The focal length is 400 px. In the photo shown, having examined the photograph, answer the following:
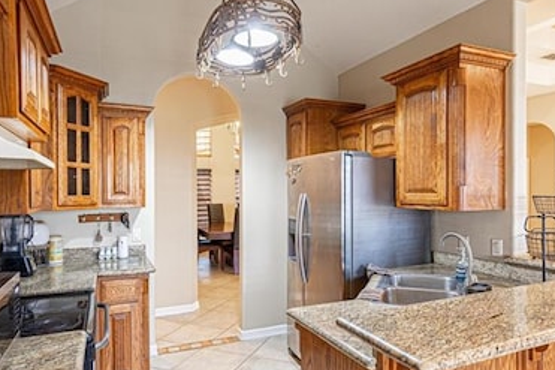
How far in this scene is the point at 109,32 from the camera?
3.65 metres

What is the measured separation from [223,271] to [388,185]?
16.3ft

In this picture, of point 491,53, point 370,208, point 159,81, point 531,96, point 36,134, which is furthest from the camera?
point 531,96

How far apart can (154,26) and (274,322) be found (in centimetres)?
322

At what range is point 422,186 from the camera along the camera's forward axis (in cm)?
287

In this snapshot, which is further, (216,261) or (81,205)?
(216,261)

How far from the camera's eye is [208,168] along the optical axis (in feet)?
27.7

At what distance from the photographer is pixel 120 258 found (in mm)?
3347

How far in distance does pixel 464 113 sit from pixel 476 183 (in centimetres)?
47

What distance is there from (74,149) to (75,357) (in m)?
2.12

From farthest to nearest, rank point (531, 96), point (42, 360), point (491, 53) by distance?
point (531, 96) > point (491, 53) > point (42, 360)

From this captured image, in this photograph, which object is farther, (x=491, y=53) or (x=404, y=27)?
(x=404, y=27)

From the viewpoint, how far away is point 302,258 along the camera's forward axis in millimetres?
3573

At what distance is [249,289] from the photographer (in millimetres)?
4136

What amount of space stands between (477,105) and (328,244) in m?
1.48

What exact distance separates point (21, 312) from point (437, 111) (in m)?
2.73

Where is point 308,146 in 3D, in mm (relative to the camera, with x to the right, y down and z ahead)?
(318, -383, 4012)

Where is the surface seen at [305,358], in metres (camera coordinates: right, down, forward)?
(0.13, 0.81, 1.81)

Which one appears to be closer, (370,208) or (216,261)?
(370,208)

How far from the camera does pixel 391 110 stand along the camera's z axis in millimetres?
3403

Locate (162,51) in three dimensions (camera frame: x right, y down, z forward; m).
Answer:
(-1.10, -1.26, 3.83)

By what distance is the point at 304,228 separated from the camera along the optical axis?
3.55 m

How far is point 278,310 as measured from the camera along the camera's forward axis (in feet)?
14.0
